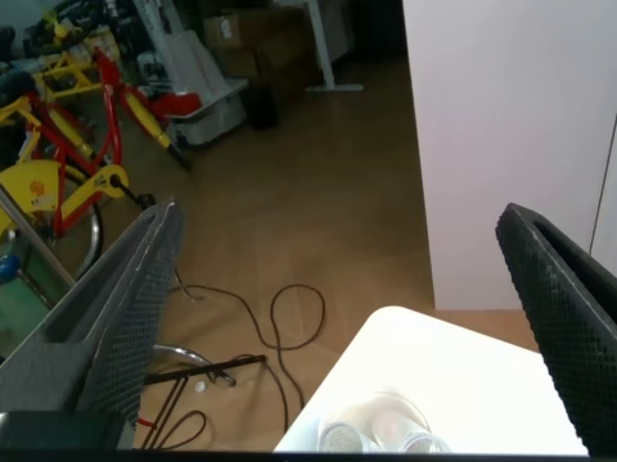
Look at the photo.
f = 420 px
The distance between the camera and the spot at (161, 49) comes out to 3.01 m.
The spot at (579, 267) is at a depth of 0.09 m.
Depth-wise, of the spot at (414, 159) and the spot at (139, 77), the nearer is the spot at (414, 159).
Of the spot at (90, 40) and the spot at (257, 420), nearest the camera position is the spot at (257, 420).
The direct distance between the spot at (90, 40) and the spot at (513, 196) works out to 2.38 m.
